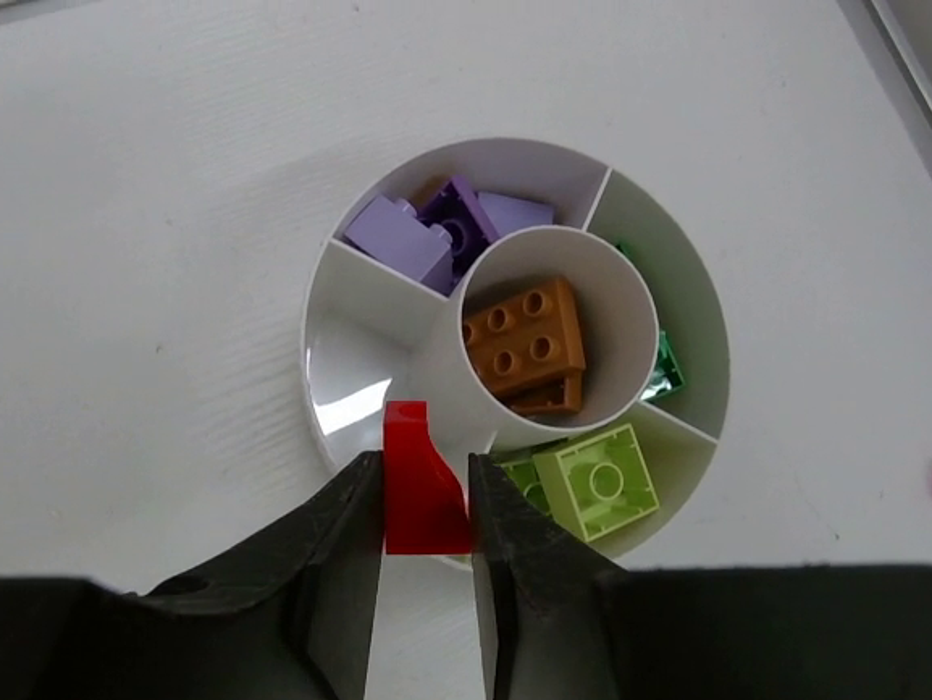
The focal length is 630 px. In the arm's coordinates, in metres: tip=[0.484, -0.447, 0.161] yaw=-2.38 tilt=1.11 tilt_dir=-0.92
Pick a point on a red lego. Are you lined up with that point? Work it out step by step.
Red lego: at (427, 513)
Where the gripper would land, going straight down: (422, 466)
Offset right in the picture: about 0.000 m
Offset up in the picture: about -0.011 m
Picture right, in the arm's axes = (cos(yaw), sin(yaw)) = (cos(-2.38), sin(-2.38)) = (-0.724, -0.690)
Picture up, in the arm's axes = (-sin(yaw), cos(yaw)) = (0.690, -0.724)
Move = offset right * picture right + offset up * picture up = 0.000 * (-0.724, -0.690) + (-0.011) * (0.690, -0.724) = (-0.008, 0.008) m
Goal = tip + move = (0.484, -0.447) + (-0.008, 0.008) = (0.476, -0.439) m
Length of the move = sqrt((-0.008)^2 + 0.008^2) = 0.011 m
Lined up (within 0.02 m)? 0.011 < 0.02, so yes
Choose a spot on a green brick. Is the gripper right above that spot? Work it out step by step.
Green brick: at (595, 477)
Where the gripper would land, going straight down: (422, 466)
Offset right in the picture: about 0.069 m
Offset up in the picture: about 0.002 m
Picture right, in the arm's axes = (cos(yaw), sin(yaw)) = (cos(-2.38), sin(-2.38)) = (-0.724, -0.690)
Picture up, in the arm's axes = (-sin(yaw), cos(yaw)) = (0.690, -0.724)
Move = offset right * picture right + offset up * picture up = 0.069 * (-0.724, -0.690) + 0.002 * (0.690, -0.724) = (-0.049, -0.049) m
Goal = tip + move = (0.484, -0.447) + (-0.049, -0.049) = (0.435, -0.496) m
Length of the move = sqrt((-0.049)^2 + (-0.049)^2) = 0.069 m
Lined up (within 0.02 m)? 0.069 >= 0.02, so no
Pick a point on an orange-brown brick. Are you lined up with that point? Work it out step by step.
Orange-brown brick: at (524, 343)
Where the gripper would land, going straight down: (422, 466)
Offset right in the picture: about 0.043 m
Offset up in the picture: about 0.047 m
Picture right, in the arm's axes = (cos(yaw), sin(yaw)) = (cos(-2.38), sin(-2.38)) = (-0.724, -0.690)
Picture up, in the arm's axes = (-sin(yaw), cos(yaw)) = (0.690, -0.724)
Move = offset right * picture right + offset up * picture up = 0.043 * (-0.724, -0.690) + 0.047 * (0.690, -0.724) = (0.001, -0.064) m
Goal = tip + move = (0.484, -0.447) + (0.001, -0.064) = (0.485, -0.511) m
Length of the move = sqrt(0.001^2 + (-0.064)^2) = 0.064 m
Lined up (within 0.02 m)? 0.064 >= 0.02, so no
